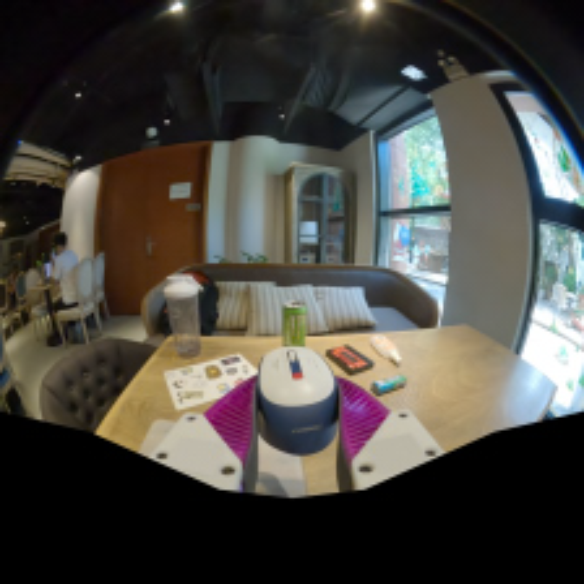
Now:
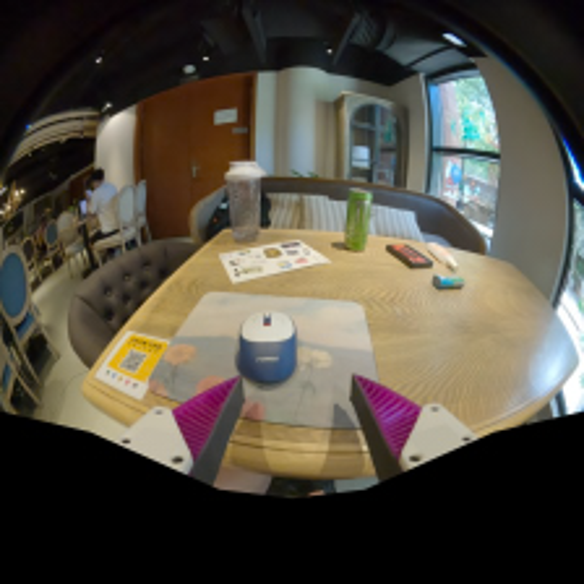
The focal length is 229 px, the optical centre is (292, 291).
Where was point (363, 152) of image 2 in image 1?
[311, 227]
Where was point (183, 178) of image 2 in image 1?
[139, 254]
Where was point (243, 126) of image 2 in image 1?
[196, 202]
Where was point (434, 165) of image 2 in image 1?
[382, 230]
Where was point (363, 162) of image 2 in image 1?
[311, 238]
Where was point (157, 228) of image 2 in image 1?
[115, 303]
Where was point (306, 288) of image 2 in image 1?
hidden
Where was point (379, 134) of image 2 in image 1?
[327, 205]
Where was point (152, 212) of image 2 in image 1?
[110, 286]
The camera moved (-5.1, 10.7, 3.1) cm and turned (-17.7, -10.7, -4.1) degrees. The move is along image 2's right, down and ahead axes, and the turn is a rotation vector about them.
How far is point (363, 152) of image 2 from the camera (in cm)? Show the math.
In image 1: (311, 227)
Lens distortion: too large to triangulate
Depth by eye: about 213.0 cm
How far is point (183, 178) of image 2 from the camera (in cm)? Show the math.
In image 1: (139, 254)
Lens distortion: too large to triangulate
Depth by eye: about 266.9 cm
